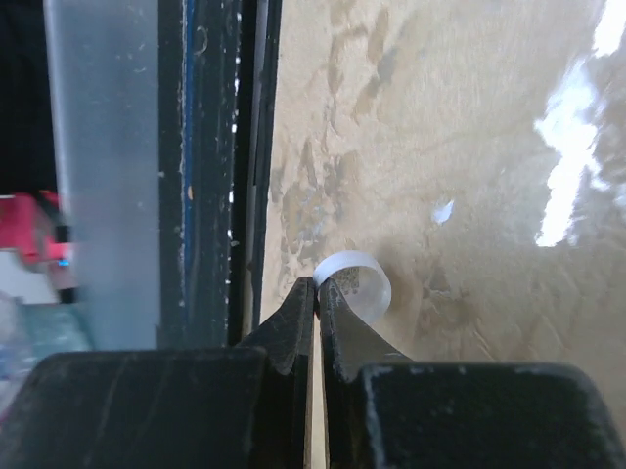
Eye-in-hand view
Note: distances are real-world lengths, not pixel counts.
spatial distance point (x=70, y=302) to point (x=525, y=290): 73 cm.
depth to point (x=513, y=239): 12 cm.
point (x=332, y=301) distance from viewpoint: 12 cm.
camera-to-point (x=70, y=302) distance: 65 cm.
point (x=556, y=194) depth: 11 cm.
shallower of point (x=525, y=290) and point (x=115, y=40): Point (x=525, y=290).
Euclidean distance point (x=332, y=301) to point (x=438, y=103): 8 cm.
point (x=438, y=103) z-depth: 13 cm.
